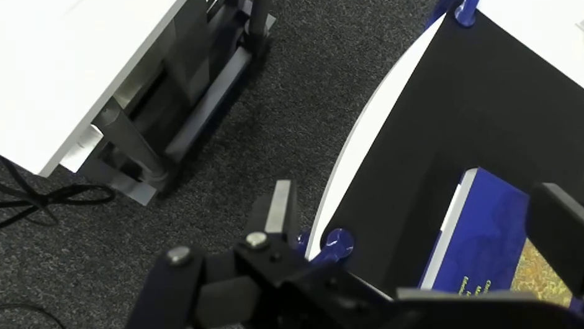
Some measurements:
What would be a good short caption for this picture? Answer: Gripper above a blue book on a black shelf
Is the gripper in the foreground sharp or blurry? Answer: Somewhat blurry
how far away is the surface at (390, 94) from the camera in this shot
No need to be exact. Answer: 0.50 meters
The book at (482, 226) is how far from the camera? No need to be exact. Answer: 0.45 meters
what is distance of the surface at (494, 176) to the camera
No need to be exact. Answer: 0.46 meters
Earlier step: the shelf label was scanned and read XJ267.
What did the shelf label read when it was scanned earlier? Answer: The shelf label read XJ267.
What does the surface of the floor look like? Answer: Dark grey and speckled
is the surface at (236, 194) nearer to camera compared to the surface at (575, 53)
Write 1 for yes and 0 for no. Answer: 0
